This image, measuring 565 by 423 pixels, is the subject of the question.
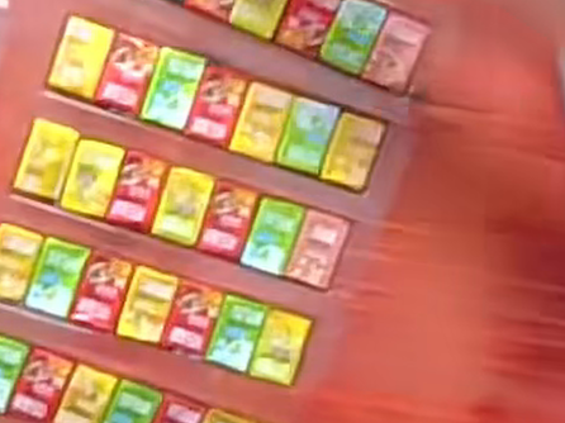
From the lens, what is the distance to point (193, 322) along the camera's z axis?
0.35 m

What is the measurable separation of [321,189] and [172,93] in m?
0.06

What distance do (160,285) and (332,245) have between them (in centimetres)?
6.4

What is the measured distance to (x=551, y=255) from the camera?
376 millimetres

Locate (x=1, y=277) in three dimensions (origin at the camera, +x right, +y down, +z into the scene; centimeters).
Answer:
(-9.8, 2.3, 33.1)

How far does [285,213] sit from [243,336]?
4.7 cm

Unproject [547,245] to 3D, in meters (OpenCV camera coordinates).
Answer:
(0.098, 0.012, 0.374)

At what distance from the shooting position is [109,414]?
34.7 centimetres

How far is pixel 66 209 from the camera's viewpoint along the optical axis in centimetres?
33.2

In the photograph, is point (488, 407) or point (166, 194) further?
point (488, 407)

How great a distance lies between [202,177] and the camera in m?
0.34

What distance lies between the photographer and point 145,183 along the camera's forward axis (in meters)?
0.34

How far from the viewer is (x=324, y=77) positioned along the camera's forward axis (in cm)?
34.6

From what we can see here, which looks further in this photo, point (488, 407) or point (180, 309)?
point (488, 407)

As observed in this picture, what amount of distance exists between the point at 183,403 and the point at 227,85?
0.12 m

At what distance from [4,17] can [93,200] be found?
7.0 centimetres

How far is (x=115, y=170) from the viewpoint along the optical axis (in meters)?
0.33

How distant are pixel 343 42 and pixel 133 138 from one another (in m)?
0.08

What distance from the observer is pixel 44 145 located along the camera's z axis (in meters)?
0.33

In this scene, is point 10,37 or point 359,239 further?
point 359,239

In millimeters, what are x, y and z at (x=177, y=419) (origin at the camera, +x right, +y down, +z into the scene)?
(-38, 76, 352)
